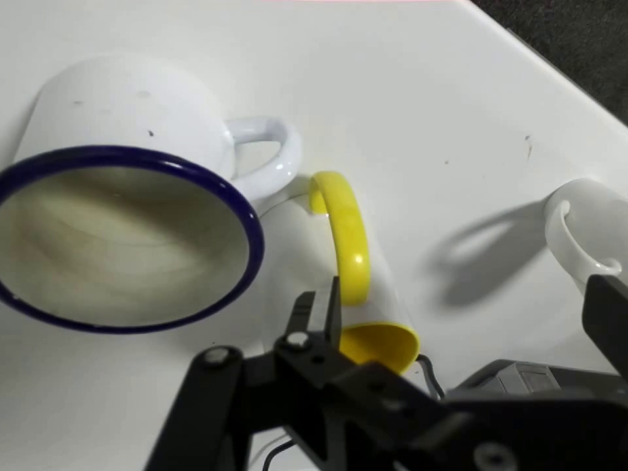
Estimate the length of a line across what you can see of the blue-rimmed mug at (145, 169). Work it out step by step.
Actual span: about 10.9 cm
Endpoints: (71, 328), (188, 78)
Span in the image = sqrt((188 - 71)^2 + (328 - 78)^2) = 276 px
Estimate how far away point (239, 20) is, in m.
0.187
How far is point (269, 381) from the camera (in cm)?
10.8
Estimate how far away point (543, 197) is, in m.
0.335
